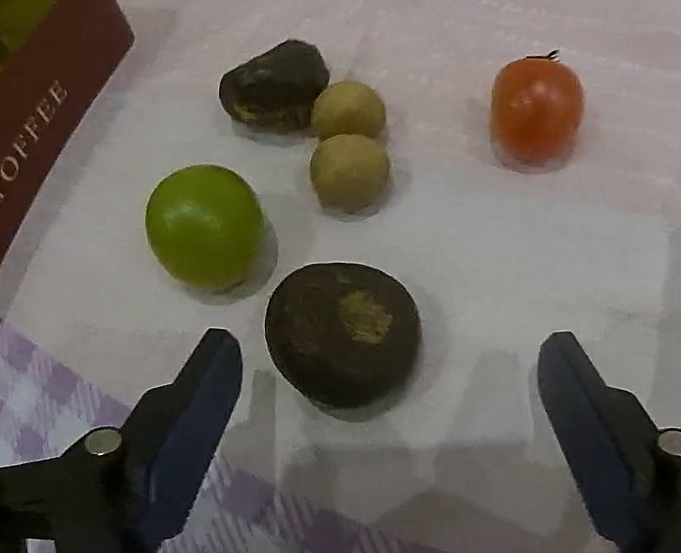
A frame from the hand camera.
| the orange-red tomato near (536, 109) range from camera | 14.5 cm |
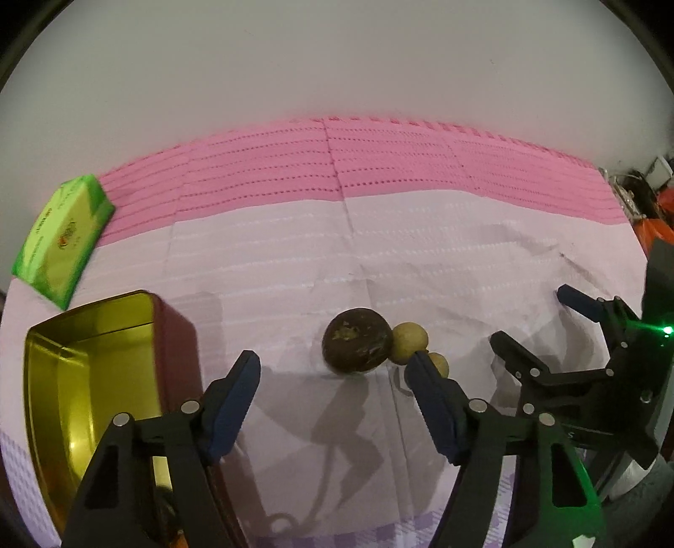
| the dark brown wrinkled fruit near (356, 345) range from camera | 13.6 cm |
